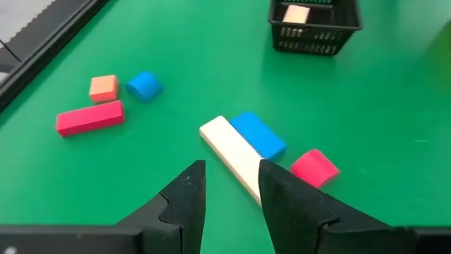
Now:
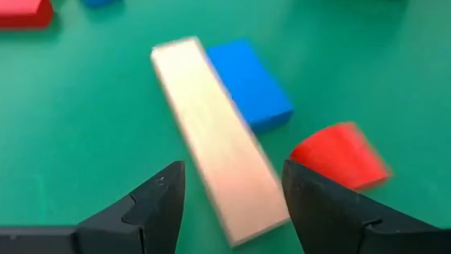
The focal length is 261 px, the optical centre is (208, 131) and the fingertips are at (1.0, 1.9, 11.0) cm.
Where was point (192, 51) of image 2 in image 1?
[222, 123]
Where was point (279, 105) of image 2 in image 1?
[278, 145]
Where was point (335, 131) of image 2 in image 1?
[308, 154]
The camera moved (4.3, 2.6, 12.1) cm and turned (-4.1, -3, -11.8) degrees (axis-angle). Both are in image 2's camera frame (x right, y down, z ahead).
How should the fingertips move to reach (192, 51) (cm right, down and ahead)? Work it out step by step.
Same point in image 1: (222, 123)
Lens distortion: small
With the camera's turn undone = (222, 123) rotated by (4.1, 3, 11.8) degrees = (239, 109)
Disparity in y = 109 - 51 = 58 px
Pixels from centre = 109 - 131 = -22 px
Depth = (focal length * move down - pixels from centre * move ahead) / disparity = (261 * 2.6 - (-22) * 12.1) / 58 = (678.6 - (-266.2)) / 58 = 944.8 / 58 = 16.3 cm
Right of the camera = (x - centre x) * depth / focal length = (192 - 208) * 16.3 / 261 = -1.0 cm
Down from the camera = (y - centre y) * depth / focal length = (51 - 131) * 16.3 / 261 = -5.0 cm
From the fingertips = (right, down, depth) - fingertips = (-1.0, -5.0, 16.3) - (1.0, 1.9, 11.0) = (-2.0, -6.9, 5.3) cm
Between the fingers? no
